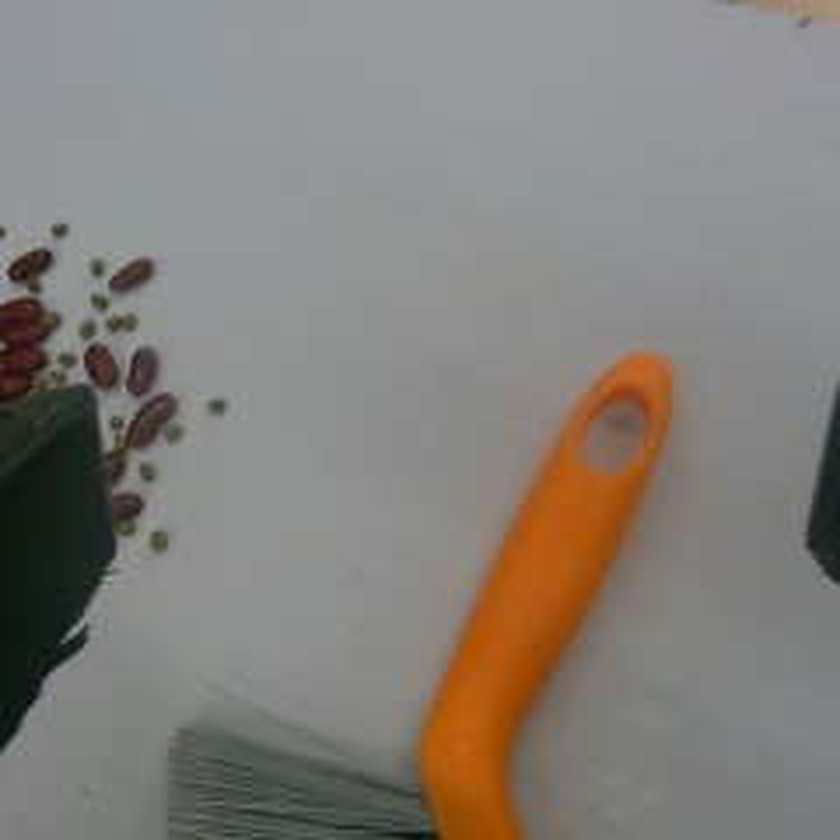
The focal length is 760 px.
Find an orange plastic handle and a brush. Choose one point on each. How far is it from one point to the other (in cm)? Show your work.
Orange plastic handle: pixel (579, 509), depth ≈ 17.9 cm
Brush: pixel (260, 792), depth ≈ 17.6 cm
Gap in the image plane ≈ 9.9 cm
Depth gap = 17.9 - 17.6 = 0.3 cm
Total distance = √(gap in the image plane² + depth gap²) = √(9.9² + 0.3²) = 9.9 cm
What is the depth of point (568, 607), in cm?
17.4
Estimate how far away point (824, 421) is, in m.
0.196
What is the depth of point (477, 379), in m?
0.212
